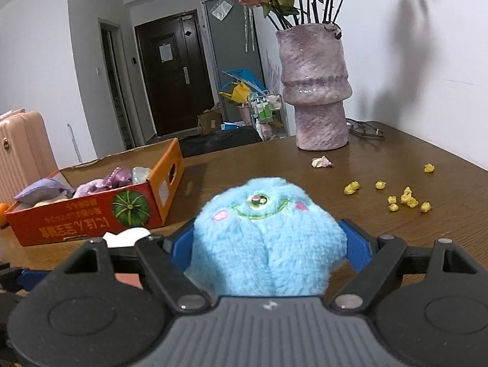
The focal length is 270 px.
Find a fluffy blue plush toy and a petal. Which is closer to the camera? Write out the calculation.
Fluffy blue plush toy: pixel (267, 235), depth ≈ 12.0 cm
Petal: pixel (321, 162), depth ≈ 44.5 cm
Comparison: 12.0 < 44.5
Closer: fluffy blue plush toy
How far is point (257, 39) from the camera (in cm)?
286.5
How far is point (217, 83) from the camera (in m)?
2.955
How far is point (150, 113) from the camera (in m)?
4.584
